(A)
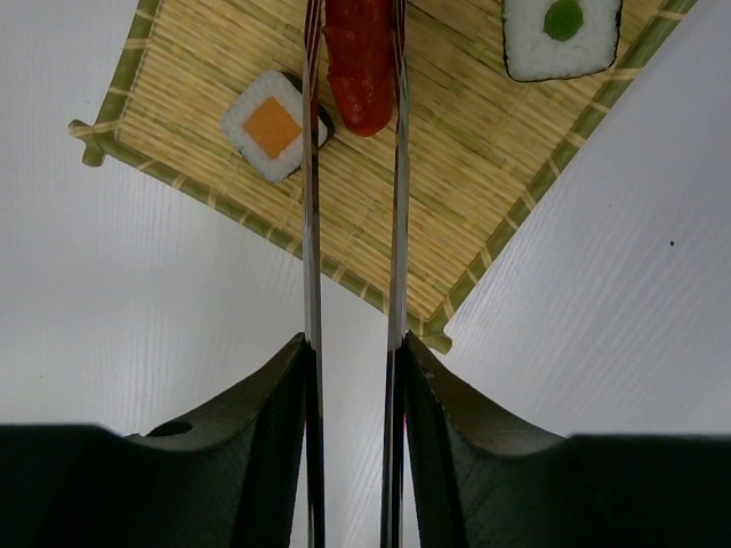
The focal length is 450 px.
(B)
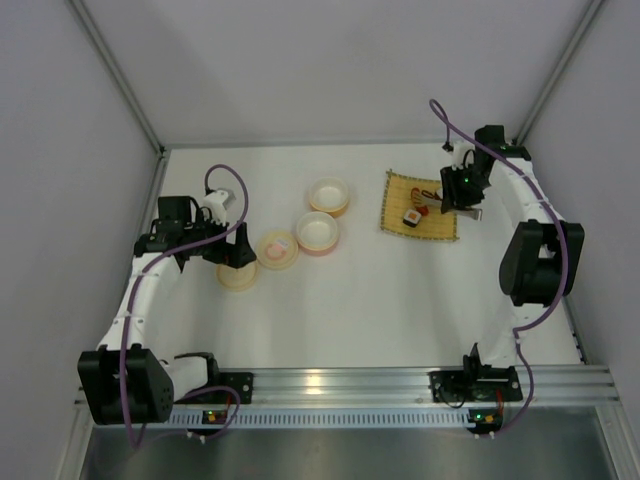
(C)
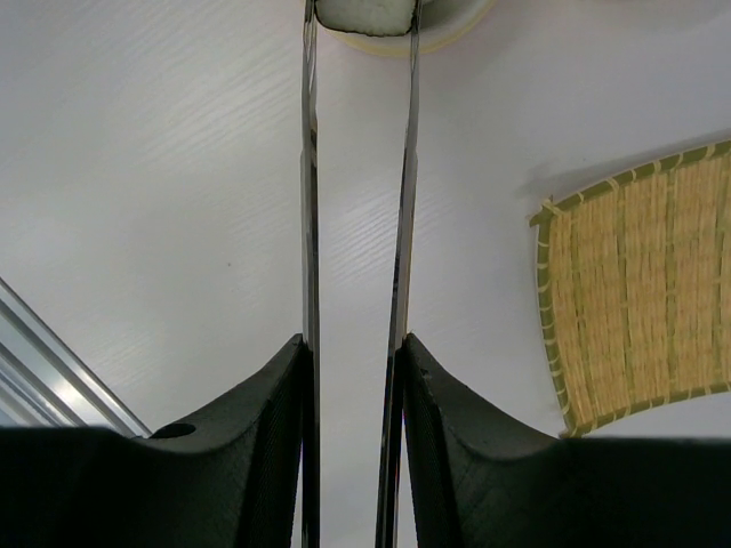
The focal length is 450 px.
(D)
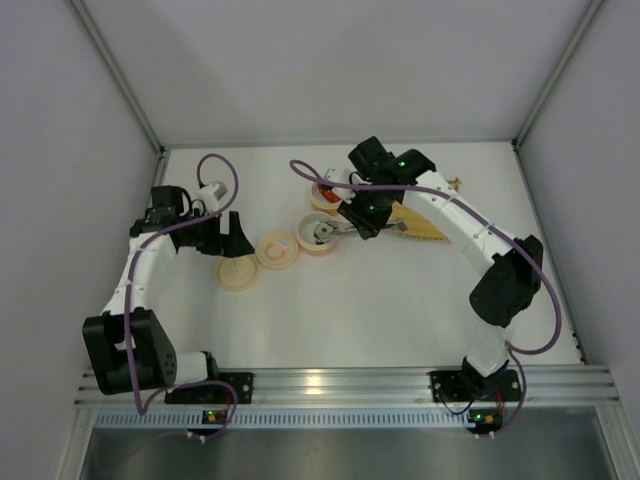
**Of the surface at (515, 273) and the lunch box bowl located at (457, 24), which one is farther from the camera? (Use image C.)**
surface at (515, 273)

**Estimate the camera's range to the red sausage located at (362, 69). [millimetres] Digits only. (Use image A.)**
181

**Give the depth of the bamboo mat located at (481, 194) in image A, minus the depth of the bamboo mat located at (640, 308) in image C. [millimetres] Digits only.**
-116

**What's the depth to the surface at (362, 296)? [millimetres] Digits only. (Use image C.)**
335

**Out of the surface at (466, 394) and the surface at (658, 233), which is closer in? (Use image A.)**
surface at (466, 394)

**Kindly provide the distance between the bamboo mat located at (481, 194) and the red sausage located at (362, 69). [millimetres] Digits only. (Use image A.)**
83

